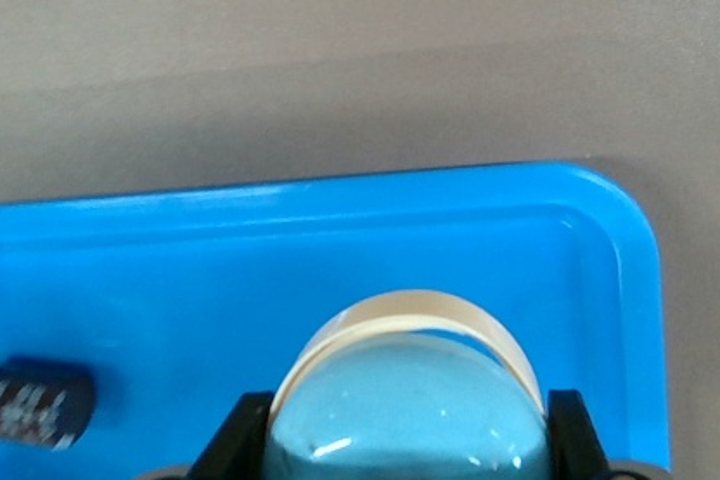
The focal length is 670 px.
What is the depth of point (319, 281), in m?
0.269
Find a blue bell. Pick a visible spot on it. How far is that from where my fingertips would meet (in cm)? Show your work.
Where the fingertips would meet: at (409, 418), depth ≈ 16.4 cm
Blue bell: at (411, 451), depth ≈ 11.6 cm
Forward = object depth - fingertip depth = 11.6 - 16.4 = -4.8 cm
Right of the fingertips ≈ 0.3 cm
Down from the fingertips ≈ -1.2 cm
Total distance = sqrt(forward^2 + right^2 + down^2) = sqrt((-4.8)^2 + 0.3^2 + (-1.2)^2) = 5.0 cm
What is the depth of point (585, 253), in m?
0.249
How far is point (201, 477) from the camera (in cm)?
11.8
